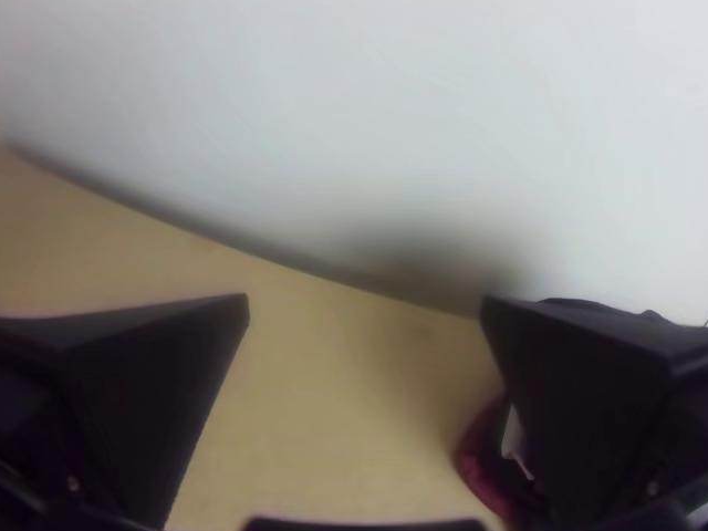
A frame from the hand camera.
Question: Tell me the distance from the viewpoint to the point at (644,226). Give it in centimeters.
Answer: 44.7 centimeters

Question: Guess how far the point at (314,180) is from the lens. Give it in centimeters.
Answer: 52.8 centimeters

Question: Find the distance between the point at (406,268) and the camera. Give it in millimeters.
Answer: 595 millimeters

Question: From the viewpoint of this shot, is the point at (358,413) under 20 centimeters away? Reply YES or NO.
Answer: NO

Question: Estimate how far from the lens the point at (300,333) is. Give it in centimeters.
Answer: 41.1 centimeters

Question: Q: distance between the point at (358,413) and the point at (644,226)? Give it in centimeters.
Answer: 47.8 centimeters

